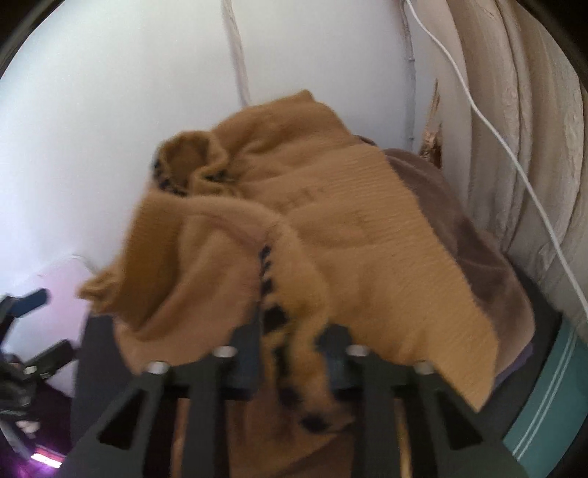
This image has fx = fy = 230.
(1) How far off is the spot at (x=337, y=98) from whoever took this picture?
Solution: Close to 331 mm.
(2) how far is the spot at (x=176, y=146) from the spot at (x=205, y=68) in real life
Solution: About 157 mm, straight-line.
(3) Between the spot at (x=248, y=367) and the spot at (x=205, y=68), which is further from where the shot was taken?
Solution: The spot at (x=205, y=68) is further.
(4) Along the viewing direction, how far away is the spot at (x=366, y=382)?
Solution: 62 mm, roughly.
